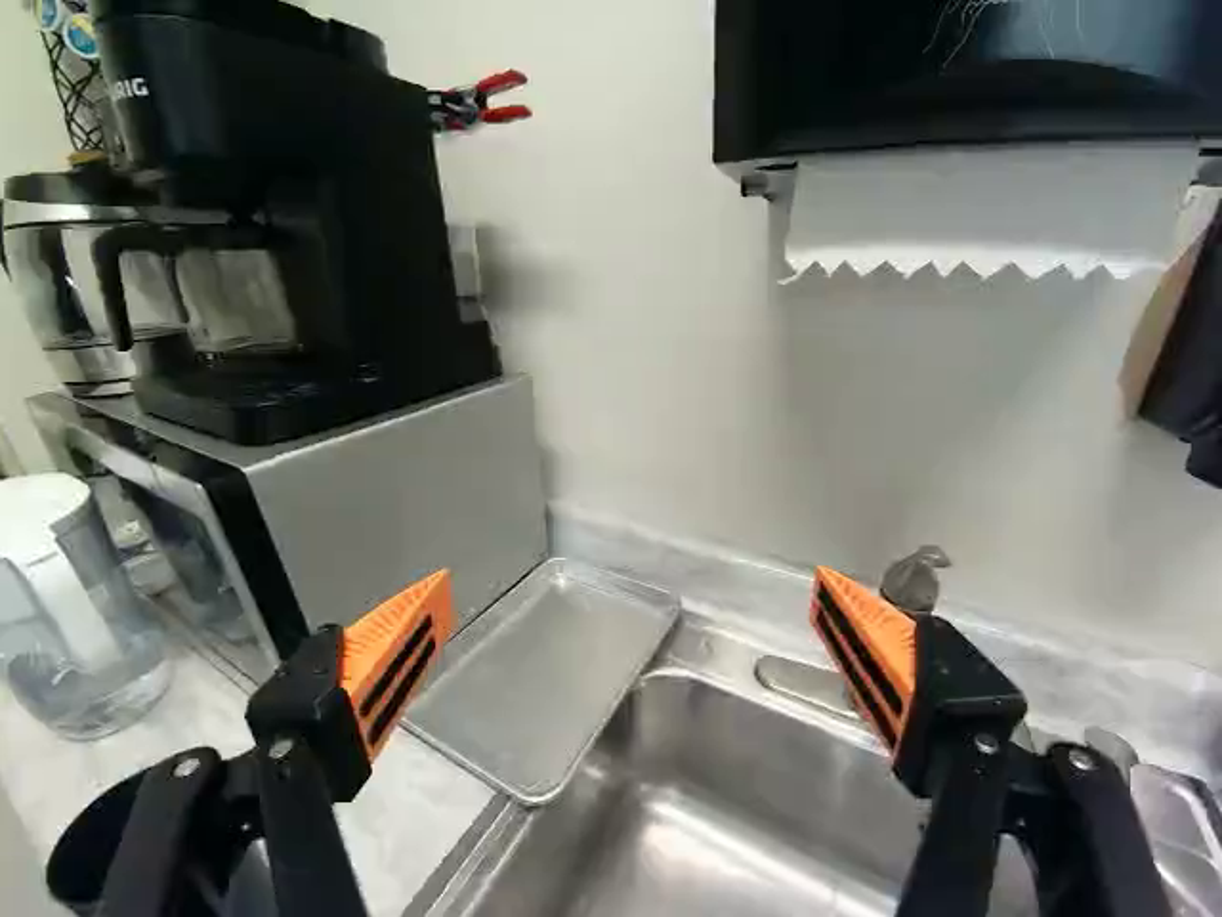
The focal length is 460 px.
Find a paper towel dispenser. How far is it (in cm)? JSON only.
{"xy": [955, 85], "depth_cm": 21.8}
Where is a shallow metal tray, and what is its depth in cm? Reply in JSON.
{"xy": [556, 669], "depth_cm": 57.1}
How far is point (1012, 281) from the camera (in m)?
0.40
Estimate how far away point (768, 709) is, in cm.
52.3
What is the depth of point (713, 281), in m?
0.52
